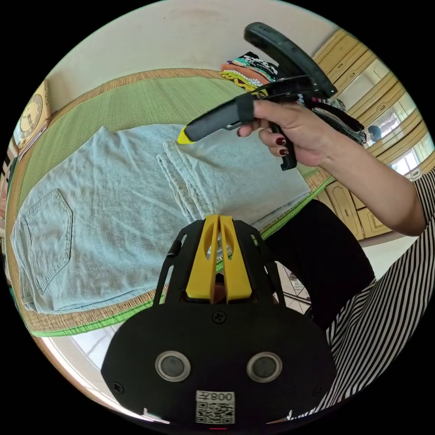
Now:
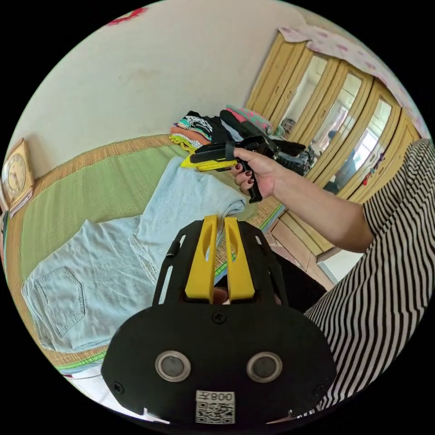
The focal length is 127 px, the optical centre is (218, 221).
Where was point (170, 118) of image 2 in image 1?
[223, 56]
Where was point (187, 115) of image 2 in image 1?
[245, 55]
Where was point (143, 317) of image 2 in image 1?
on the gripper
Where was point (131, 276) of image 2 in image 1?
[152, 201]
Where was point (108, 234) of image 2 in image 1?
[127, 142]
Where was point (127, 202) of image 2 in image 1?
[165, 114]
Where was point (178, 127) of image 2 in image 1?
[232, 64]
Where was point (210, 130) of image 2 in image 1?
[274, 73]
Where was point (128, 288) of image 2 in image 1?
[143, 219]
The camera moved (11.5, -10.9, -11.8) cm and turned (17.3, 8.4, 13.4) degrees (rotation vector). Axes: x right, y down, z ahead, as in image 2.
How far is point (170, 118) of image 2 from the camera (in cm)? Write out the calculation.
In image 1: (223, 56)
Lens distortion: too large to triangulate
Depth by eye ~ 85.0 cm
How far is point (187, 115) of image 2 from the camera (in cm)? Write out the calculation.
In image 1: (245, 55)
Lens distortion: too large to triangulate
Depth by eye ~ 81.1 cm
